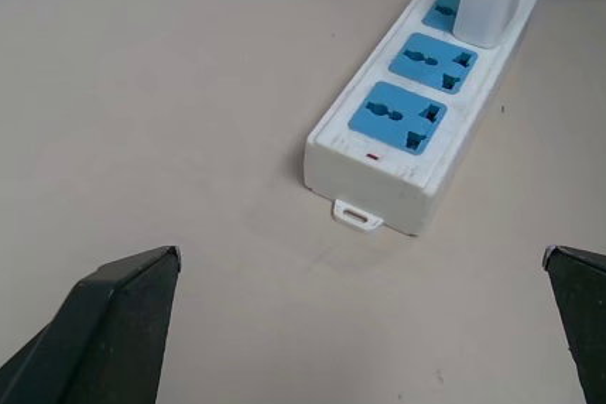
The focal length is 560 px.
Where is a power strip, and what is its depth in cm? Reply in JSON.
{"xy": [384, 147], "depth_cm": 22.6}
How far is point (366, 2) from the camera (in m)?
0.326
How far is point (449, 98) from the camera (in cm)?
24.1
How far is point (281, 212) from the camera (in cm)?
24.3
